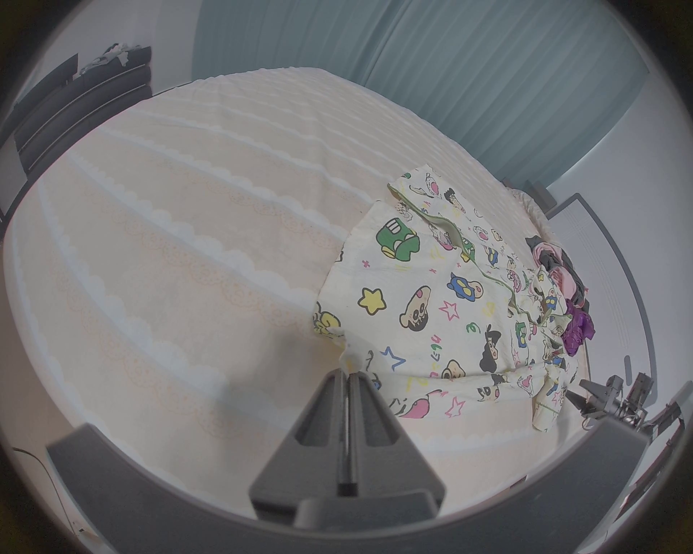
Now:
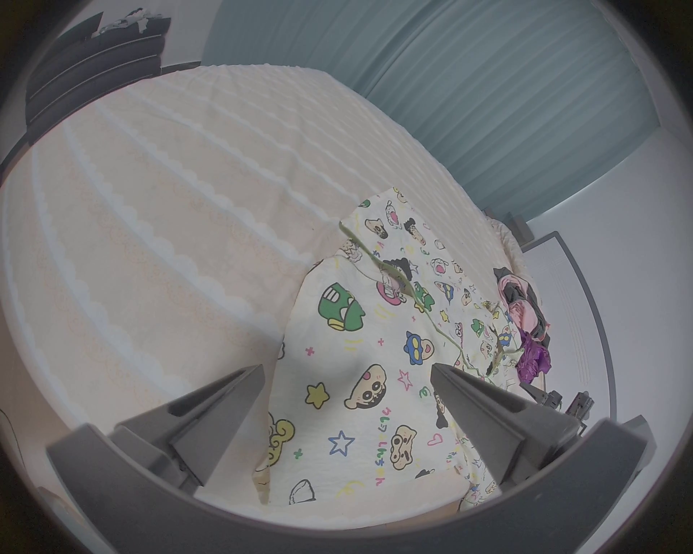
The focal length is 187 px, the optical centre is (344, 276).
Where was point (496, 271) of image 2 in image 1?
[528, 240]
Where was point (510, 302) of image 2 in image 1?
[548, 270]
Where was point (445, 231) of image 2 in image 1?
[476, 204]
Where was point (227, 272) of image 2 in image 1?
[287, 262]
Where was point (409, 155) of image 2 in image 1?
[422, 134]
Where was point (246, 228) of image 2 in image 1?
[296, 216]
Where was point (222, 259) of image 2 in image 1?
[279, 250]
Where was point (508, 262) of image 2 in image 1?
[537, 231]
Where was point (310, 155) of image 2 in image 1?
[336, 142]
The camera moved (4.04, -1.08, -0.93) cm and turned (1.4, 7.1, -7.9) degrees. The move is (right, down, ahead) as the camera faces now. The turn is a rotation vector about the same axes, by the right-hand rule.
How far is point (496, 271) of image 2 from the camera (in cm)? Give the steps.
Same point in image 1: (528, 240)
Lens distortion: too large to triangulate
Estimated depth: about 63.9 cm
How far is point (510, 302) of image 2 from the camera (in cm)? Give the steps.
Same point in image 1: (548, 270)
Lens distortion: too large to triangulate
Estimated depth: about 54.7 cm
